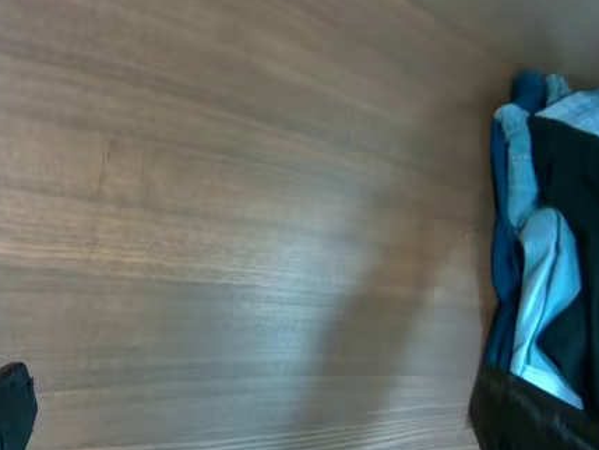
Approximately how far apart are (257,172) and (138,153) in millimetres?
112

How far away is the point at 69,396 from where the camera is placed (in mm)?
292

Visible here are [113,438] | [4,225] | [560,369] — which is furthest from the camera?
[560,369]

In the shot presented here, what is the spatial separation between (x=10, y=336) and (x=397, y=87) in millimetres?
478

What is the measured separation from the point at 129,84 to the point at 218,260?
15.9 cm

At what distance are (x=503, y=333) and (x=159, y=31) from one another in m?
0.541

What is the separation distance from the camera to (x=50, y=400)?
11.21 inches

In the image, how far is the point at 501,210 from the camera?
0.654 meters

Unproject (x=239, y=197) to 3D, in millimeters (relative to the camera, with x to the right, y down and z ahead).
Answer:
(-54, -24, 398)

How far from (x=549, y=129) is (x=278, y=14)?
40.1 centimetres

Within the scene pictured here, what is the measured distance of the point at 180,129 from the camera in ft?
1.212

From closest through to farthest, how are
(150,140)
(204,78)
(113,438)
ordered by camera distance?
(113,438), (150,140), (204,78)

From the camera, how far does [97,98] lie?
12.93 inches

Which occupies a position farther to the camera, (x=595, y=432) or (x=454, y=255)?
(x=454, y=255)

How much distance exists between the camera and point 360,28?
1.739 ft

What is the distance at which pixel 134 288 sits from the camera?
33.0 centimetres

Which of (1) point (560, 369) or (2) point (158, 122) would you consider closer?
(2) point (158, 122)

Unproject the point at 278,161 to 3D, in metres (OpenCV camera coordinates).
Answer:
(-0.021, -0.060, 0.431)

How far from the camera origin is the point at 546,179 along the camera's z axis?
2.053 feet

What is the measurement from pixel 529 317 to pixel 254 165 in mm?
413

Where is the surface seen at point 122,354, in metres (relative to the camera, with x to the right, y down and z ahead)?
(-0.129, 0.094, 0.318)

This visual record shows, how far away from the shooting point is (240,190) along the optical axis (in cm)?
39.9

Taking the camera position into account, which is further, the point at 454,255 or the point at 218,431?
the point at 454,255
